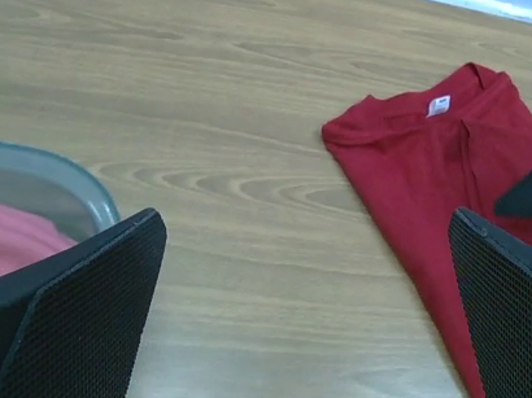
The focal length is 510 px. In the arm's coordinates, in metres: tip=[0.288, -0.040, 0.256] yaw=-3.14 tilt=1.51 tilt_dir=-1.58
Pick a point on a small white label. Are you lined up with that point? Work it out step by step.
Small white label: pixel (439, 105)
Spot straight below the gripper: (234, 395)
Error right in the picture ≈ 0.174 m
Error up in the picture ≈ 0.275 m
Picture right, in the arm's axes = (cos(yaw), sin(yaw)) = (cos(-3.14), sin(-3.14)) = (-1.000, -0.002)
Picture up, in the arm's axes = (-sin(yaw), cos(yaw)) = (0.002, -1.000)
Move = error right × picture right + error up × picture up = 0.174 × (-1.000, -0.002) + 0.275 × (0.002, -1.000) = (-0.173, -0.275) m
Target = tip + move = (0.288, -0.040) + (-0.173, -0.275) = (0.115, -0.315) m
Length of the move = √((-0.173)² + (-0.275)²) = 0.325 m
Lined up (within 0.02 m)? 0.325 ≥ 0.02, so no
